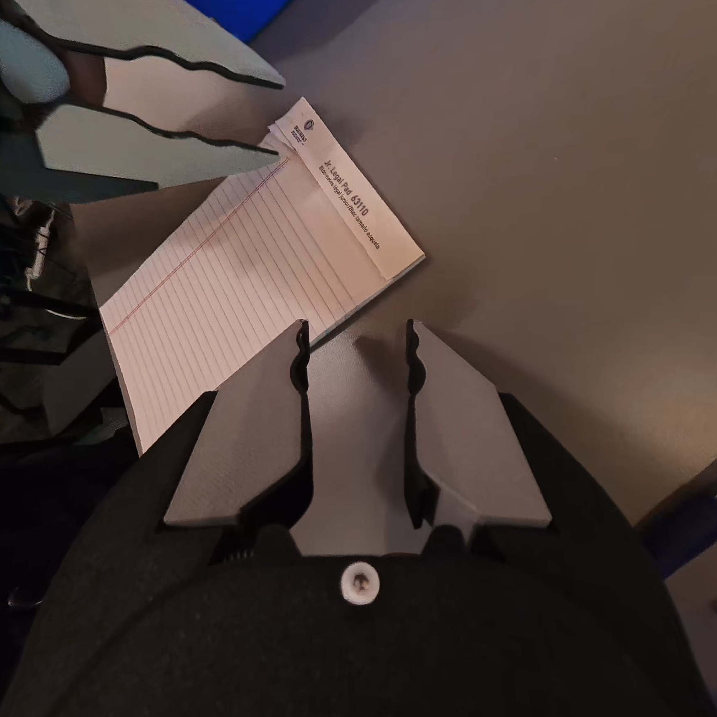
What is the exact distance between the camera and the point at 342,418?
0.553ft

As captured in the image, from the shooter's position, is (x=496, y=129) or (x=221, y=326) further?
(x=221, y=326)

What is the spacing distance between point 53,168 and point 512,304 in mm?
203

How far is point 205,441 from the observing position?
0.078 metres

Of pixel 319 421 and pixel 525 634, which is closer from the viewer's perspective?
pixel 525 634

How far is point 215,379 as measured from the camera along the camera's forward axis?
203mm

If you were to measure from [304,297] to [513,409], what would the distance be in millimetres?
128

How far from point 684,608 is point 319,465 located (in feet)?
0.477

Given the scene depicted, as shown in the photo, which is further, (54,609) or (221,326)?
(221,326)

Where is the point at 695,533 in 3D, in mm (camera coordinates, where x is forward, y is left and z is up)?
(107, -108, -56)

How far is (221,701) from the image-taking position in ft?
0.130

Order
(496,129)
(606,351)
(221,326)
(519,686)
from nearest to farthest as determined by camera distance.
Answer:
(519,686), (606,351), (496,129), (221,326)

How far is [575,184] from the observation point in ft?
0.456

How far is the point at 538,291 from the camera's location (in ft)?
0.461

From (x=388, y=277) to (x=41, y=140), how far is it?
15.4 cm

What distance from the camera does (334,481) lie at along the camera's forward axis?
0.167 metres

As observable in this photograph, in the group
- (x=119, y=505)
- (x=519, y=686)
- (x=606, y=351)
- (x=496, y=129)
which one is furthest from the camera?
(x=496, y=129)

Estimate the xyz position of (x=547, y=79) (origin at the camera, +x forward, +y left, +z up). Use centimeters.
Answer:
(14.7, -8.4, 12.4)

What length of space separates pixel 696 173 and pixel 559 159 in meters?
0.047

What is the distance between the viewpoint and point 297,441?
7.8 centimetres

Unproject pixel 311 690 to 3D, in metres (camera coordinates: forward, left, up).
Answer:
(0.040, 0.006, -0.040)

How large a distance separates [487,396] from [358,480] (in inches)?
3.66

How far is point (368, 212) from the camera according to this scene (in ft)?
0.570
